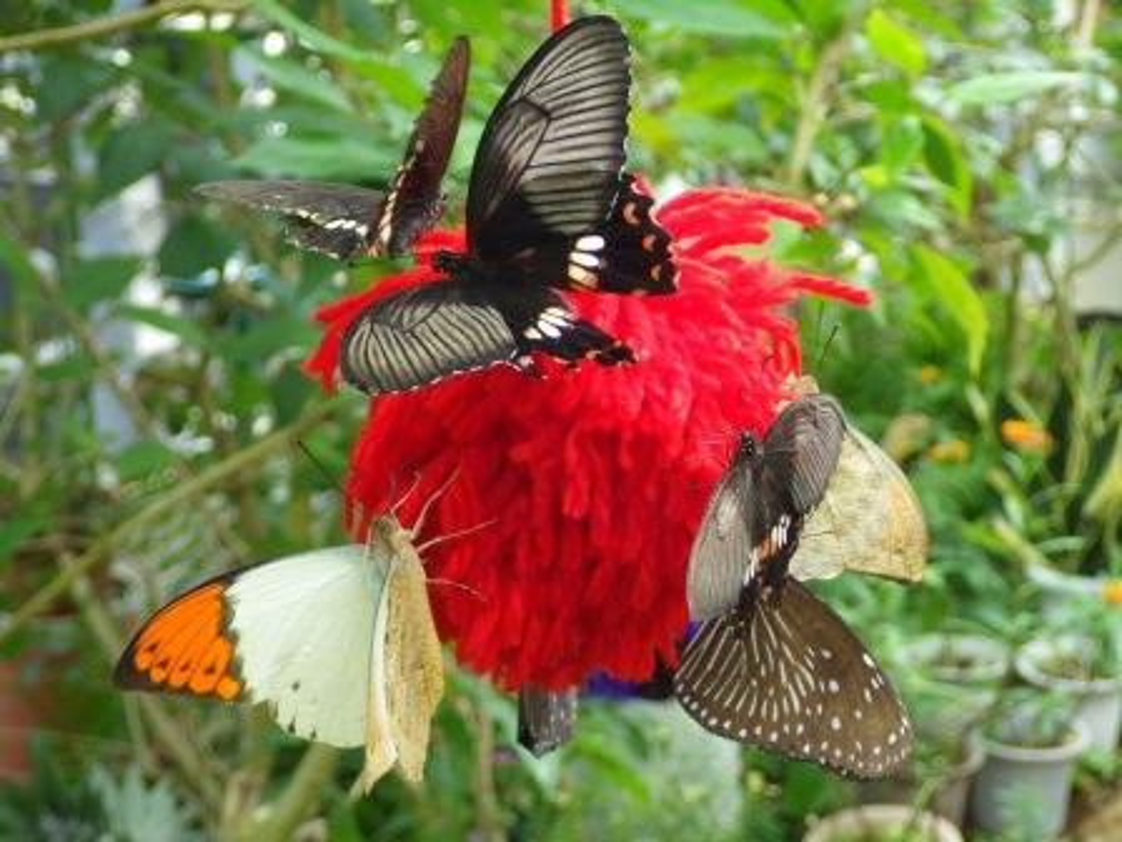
**Range to the cream colored butterfly near (311, 647)?
(A) 100.6 centimetres (B) 55.4 centimetres (C) 30.5 centimetres**
B

**Checking: how far is the black butterfly near (527, 229) from my camera right now?
(A) 49.4 centimetres (B) 99.7 centimetres**
A

**Please report the distance between the lens and the red yarn pompom near (589, 454).
(A) 15.9 centimetres (B) 28.7 centimetres (C) 52.0 centimetres (D) 8.8 centimetres**
C

**hey which is further back, the spot at pixel (439, 362) or the spot at pixel (309, 640)
(A) the spot at pixel (439, 362) (B) the spot at pixel (309, 640)**
B

**Tell me the distance from the camera to the spot at pixel (416, 427).
(A) 78.6 centimetres (B) 54.2 centimetres**
B

**How far back from the lens is the spot at pixel (204, 672)?
(A) 82.1 centimetres (B) 182.0 centimetres (C) 55.2 centimetres (D) 122.2 centimetres**
C

**Distance from the black butterfly near (527, 229) to the spot at pixel (439, 362)?
(A) 3.1 centimetres (B) 5.1 centimetres**
B

